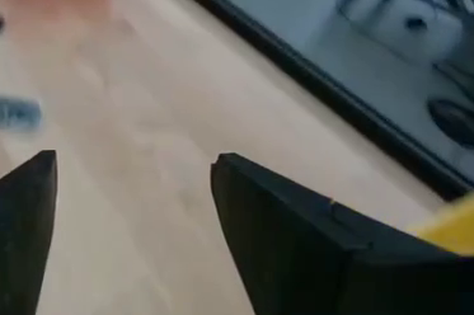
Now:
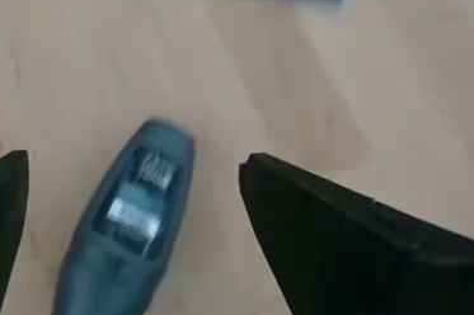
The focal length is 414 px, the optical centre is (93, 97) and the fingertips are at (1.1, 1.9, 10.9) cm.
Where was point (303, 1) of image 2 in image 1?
[3, 127]
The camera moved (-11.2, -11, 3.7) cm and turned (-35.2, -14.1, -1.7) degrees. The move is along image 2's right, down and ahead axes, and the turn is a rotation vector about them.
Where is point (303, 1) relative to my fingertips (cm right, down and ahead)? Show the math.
In image 1: (3, 127)
Lens distortion: small
Without the rotation = (3, 127) rotated by (35.2, 14.1, 1.7) degrees = (107, -153)
Parallax in x = 107 - 303 = -196 px
Pixels from centre = 107 - 93 = 14 px
Depth = (focal length × move right - pixels from centre × move ahead) / parallax = (414 × (-11.2) - 14 × 3.7) / (-196) = (-4636.8 - 51.8) / (-196) = -4688.6 / (-196) = 23.9 cm
Right of the camera = (x - centre x) × depth / focal length = (303 - 93) × 23.9 / 414 = 12.1 cm
Down from the camera = (y - centre y) × depth / focal length = (1 - 97) × 23.9 / 414 = -5.5 cm
Offset = (right, down, depth) - fingertips = (12.1, -5.5, 23.9) - (1.1, 1.9, 10.9) = (11.0, -7.4, 13.0) cm
Between the fingers? no
